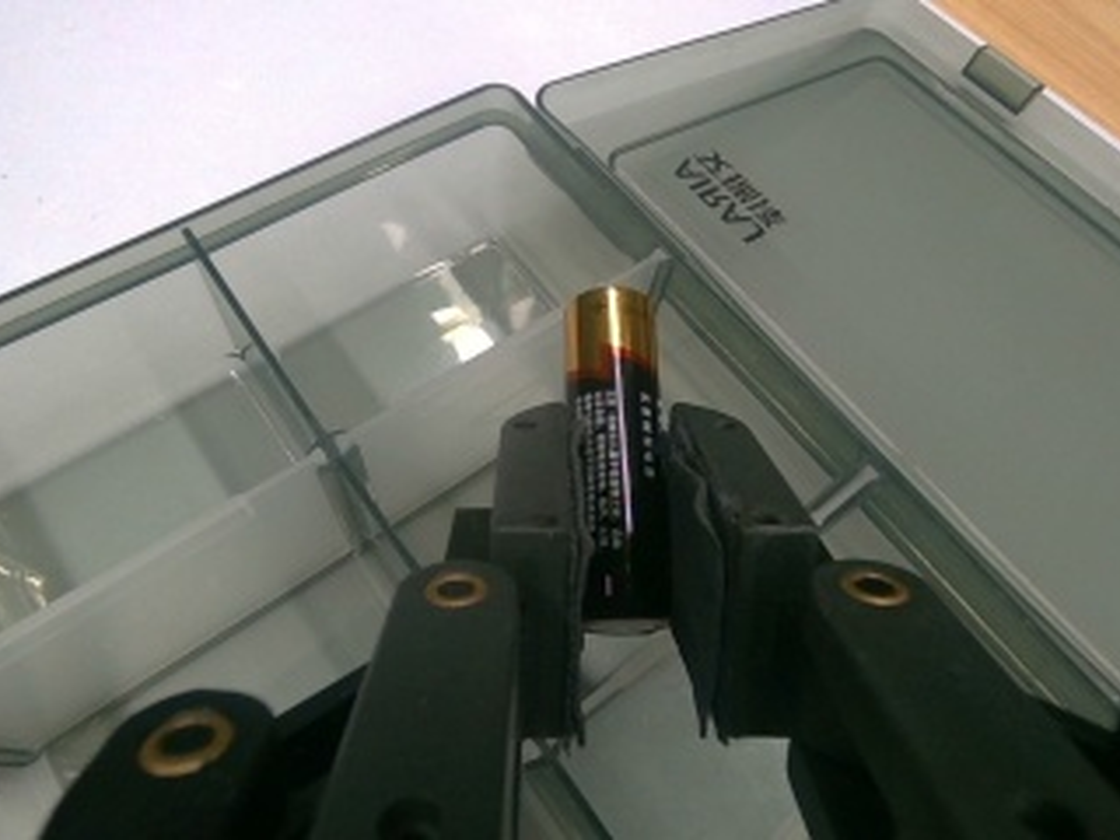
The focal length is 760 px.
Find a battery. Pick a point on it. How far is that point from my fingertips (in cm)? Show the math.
Where the fingertips would meet: pixel (611, 464), depth ≈ 11.2 cm
Battery: pixel (610, 320), depth ≈ 9.8 cm
Ahead = object depth - fingertip depth = 9.8 - 11.2 = -1.4 cm
Right of the fingertips ≈ -0.1 cm
Down from the fingertips ≈ -1.9 cm
Distance = sqrt(ahead^2 + right^2 + down^2) = sqrt((-1.4)^2 + (-0.1)^2 + (-1.9)^2) = 2.4 cm
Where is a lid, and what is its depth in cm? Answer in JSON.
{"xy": [1034, 323], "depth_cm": 18.0}
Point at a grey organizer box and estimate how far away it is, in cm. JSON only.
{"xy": [141, 467], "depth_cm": 14.7}
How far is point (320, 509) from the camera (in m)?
0.118
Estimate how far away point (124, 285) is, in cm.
12.4
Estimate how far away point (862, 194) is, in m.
0.186
